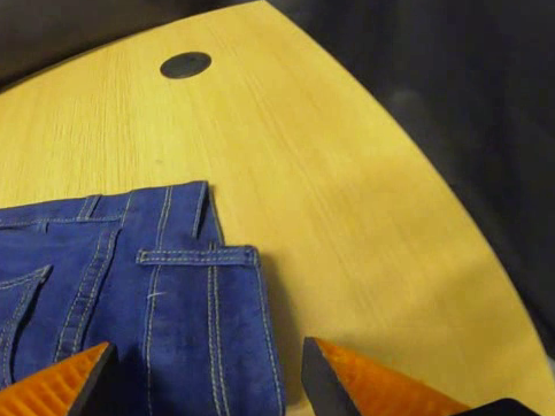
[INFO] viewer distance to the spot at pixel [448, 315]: 19 cm
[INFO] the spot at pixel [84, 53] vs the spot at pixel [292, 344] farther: the spot at pixel [84, 53]
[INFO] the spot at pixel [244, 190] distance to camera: 25 cm
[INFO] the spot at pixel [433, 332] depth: 18 cm
